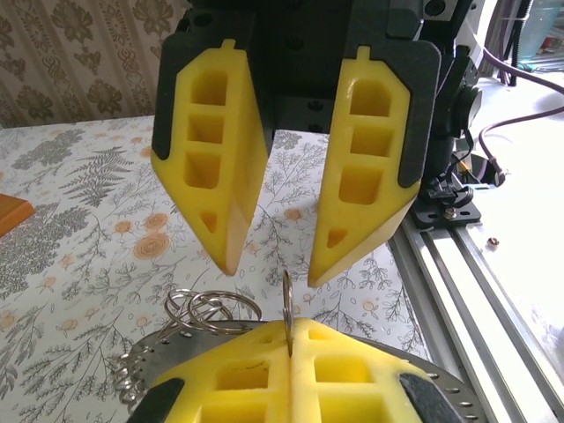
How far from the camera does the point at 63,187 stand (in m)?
0.480

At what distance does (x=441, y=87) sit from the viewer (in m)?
0.321

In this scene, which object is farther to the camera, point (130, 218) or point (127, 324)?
point (130, 218)

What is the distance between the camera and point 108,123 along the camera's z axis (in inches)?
24.67

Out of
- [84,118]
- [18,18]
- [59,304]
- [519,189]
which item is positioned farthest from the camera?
[84,118]

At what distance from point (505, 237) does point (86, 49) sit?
2.352 ft

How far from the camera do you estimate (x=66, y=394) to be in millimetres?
262

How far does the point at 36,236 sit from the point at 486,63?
2.585ft

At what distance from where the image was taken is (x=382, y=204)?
9.1 cm

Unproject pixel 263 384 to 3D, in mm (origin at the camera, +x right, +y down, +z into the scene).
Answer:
(-5, 35, 70)

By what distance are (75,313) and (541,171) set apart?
552 millimetres

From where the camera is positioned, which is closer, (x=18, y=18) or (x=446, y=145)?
(x=446, y=145)

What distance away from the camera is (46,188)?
48.1cm

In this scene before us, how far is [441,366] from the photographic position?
26.1cm

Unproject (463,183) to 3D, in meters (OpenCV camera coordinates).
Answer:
(0.227, -0.036, 0.434)

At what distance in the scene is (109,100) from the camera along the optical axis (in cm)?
67.6

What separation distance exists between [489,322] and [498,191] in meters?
0.191
